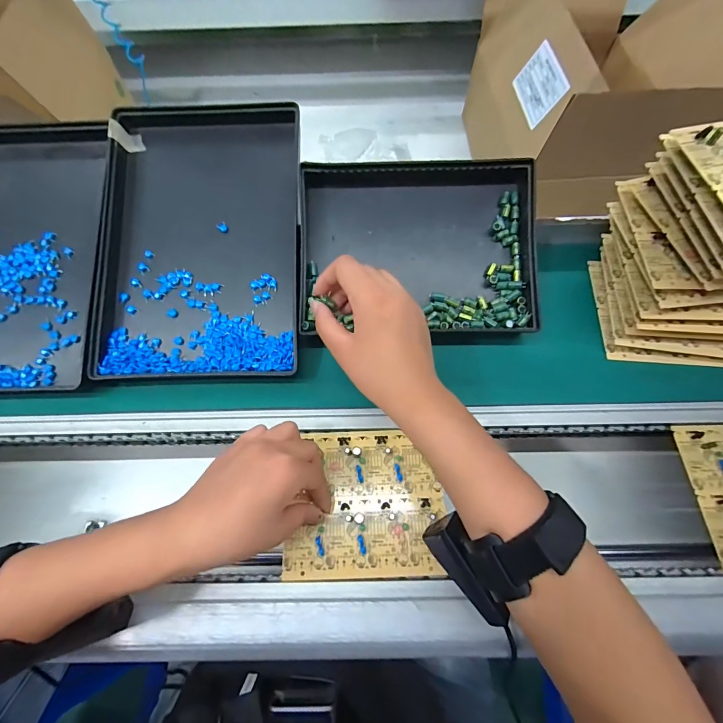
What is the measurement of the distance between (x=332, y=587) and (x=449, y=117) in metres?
0.786

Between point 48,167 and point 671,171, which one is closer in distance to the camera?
point 671,171

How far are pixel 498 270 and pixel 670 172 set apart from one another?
5.75 inches

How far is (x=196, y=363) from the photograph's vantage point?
35.1 cm

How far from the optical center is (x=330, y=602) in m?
0.279

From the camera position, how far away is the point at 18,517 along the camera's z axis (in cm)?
42.3

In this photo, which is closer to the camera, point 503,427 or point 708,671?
point 503,427

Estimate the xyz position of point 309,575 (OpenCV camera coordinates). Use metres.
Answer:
(-0.042, 0.174, 0.295)

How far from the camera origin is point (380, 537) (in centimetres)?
30.6

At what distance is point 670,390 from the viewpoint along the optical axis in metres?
0.348

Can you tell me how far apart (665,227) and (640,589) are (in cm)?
29.6

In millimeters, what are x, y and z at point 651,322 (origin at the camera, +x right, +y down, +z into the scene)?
(262, -35, 328)

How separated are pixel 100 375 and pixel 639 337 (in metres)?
0.511

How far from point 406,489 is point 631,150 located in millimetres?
422

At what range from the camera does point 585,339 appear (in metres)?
0.367

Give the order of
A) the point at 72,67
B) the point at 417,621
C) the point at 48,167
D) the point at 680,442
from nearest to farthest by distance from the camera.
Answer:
the point at 417,621, the point at 680,442, the point at 48,167, the point at 72,67

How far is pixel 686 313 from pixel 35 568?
1.679 feet

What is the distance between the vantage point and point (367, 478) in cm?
32.6

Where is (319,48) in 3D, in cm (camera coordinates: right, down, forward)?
(-9.1, -67.5, 78.5)

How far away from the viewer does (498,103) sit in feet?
1.751

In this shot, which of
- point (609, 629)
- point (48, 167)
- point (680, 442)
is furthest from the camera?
point (48, 167)

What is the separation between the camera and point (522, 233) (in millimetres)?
366

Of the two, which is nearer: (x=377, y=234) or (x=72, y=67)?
(x=377, y=234)
